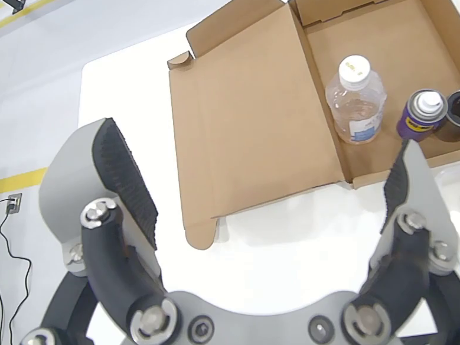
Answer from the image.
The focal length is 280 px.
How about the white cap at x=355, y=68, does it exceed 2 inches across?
nope

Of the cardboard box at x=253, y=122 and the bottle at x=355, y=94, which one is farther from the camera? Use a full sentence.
Between the bottle at x=355, y=94 and the cardboard box at x=253, y=122, the greater distance from the camera belongs to the cardboard box.

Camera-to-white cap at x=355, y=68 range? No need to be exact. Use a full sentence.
The picture puts the white cap at x=355, y=68 at a depth of 11 inches.

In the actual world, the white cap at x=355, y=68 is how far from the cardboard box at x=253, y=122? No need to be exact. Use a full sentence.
Measured point to point, the white cap at x=355, y=68 and the cardboard box at x=253, y=122 are 8 inches apart.

